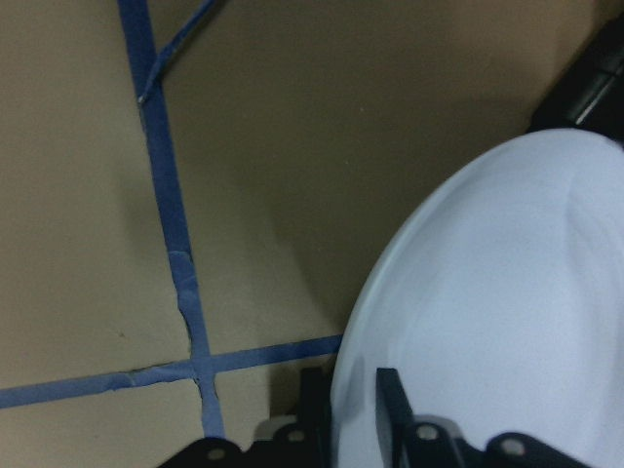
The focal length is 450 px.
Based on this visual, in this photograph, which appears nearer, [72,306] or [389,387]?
[389,387]

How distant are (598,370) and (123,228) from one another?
219mm

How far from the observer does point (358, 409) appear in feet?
0.512

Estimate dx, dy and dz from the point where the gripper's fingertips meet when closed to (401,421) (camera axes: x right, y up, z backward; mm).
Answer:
(11, 8, 39)

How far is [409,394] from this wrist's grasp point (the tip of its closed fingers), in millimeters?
32

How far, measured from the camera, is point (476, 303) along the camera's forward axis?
18.4 centimetres

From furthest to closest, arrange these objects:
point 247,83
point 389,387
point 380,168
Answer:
1. point 380,168
2. point 247,83
3. point 389,387

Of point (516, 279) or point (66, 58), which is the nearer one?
point (66, 58)

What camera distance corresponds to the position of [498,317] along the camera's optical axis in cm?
18.9

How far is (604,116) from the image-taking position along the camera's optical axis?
18.8cm

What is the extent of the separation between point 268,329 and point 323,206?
0.209ft

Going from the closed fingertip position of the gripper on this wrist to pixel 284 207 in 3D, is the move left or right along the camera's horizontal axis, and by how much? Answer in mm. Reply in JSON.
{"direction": "left", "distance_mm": 25}

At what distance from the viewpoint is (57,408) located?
204 mm

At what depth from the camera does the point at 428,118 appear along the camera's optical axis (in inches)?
7.52

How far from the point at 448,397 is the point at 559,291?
2.58 inches

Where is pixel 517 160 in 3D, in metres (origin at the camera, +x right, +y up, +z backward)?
(0.071, 0.027, -0.159)

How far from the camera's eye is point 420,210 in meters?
0.158

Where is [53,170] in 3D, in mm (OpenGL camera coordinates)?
(-99, 25, -170)

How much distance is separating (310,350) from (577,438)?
0.130 m

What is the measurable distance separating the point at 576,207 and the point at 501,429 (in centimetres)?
10.1

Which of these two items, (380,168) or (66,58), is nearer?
(66,58)

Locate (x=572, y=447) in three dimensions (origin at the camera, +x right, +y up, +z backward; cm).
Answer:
(11.9, -9.8, -20.8)

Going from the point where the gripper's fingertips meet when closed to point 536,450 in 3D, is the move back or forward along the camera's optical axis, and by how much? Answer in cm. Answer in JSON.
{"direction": "back", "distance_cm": 5.7}

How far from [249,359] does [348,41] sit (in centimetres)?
14.6

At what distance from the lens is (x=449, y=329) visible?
182 millimetres

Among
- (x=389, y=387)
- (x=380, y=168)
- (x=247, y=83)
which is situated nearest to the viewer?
(x=389, y=387)

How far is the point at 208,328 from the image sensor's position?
20.5 cm
